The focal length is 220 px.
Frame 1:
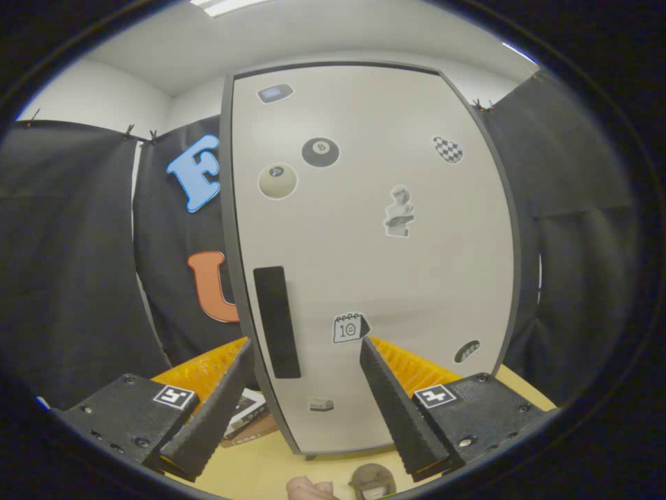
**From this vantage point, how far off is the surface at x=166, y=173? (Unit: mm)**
I'd estimate 828 millimetres.

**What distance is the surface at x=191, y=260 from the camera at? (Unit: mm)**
Around 816 millimetres.

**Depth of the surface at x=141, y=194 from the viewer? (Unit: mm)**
The depth is 774 millimetres.

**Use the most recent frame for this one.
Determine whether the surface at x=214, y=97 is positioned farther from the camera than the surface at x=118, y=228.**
yes

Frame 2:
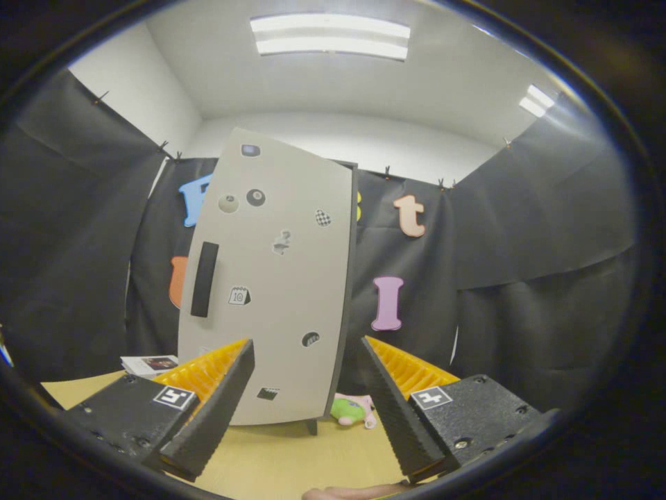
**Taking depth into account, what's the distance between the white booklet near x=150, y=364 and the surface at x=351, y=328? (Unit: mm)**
Approximately 899 millimetres.

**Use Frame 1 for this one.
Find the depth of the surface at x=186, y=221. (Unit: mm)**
The camera is 839 millimetres from the surface at x=186, y=221.

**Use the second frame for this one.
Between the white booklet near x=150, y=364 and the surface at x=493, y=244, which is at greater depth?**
Farther: the surface at x=493, y=244

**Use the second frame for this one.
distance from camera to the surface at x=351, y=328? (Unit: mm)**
Somewhere near 1003 millimetres.

